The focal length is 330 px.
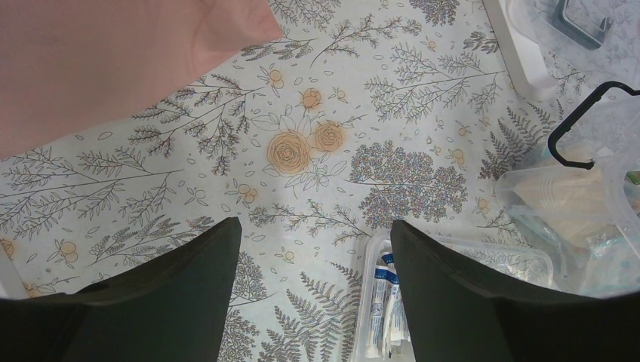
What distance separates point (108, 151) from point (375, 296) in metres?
0.262

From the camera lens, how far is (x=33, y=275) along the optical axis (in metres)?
0.245

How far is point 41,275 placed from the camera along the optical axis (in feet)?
0.807

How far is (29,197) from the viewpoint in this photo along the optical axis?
0.808 ft

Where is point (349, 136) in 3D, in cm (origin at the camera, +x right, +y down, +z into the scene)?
(2.7, -4.6, 31.1)

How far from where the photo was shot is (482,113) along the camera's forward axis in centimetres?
34.9

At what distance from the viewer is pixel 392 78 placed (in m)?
0.325

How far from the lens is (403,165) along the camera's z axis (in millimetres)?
324

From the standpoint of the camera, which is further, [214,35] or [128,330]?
[214,35]

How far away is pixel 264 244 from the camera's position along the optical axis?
0.288 meters

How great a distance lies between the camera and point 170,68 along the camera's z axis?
0.822 ft

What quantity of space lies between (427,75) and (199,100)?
0.226 m

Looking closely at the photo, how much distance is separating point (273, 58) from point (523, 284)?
0.906 ft

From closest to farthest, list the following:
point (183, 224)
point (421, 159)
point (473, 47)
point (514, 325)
point (514, 325), point (183, 224), point (421, 159), point (473, 47)

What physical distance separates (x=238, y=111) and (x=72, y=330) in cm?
25.6

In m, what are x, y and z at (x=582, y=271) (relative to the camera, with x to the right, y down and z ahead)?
(0.284, 0.095, 0.350)

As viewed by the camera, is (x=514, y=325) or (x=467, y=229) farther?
(x=467, y=229)

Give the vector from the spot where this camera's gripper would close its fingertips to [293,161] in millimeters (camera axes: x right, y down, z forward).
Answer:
(-24, -40, 148)

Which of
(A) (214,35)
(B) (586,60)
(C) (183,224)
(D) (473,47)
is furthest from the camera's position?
(B) (586,60)

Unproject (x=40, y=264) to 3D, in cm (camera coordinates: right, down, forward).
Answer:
(-21.6, 6.1, 24.6)

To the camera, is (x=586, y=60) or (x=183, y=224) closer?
(x=183, y=224)

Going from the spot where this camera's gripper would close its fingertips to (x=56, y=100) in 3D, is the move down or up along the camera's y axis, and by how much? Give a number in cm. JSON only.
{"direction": "up", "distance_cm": 6.3}

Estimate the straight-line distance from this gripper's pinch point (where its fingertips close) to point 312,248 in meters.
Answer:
0.154

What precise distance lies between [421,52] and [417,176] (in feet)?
0.422

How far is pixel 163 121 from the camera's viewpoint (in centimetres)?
27.2

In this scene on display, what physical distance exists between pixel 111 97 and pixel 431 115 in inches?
10.99

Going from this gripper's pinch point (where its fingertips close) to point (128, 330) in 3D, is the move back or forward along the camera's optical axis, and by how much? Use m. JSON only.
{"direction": "back", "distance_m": 0.087}
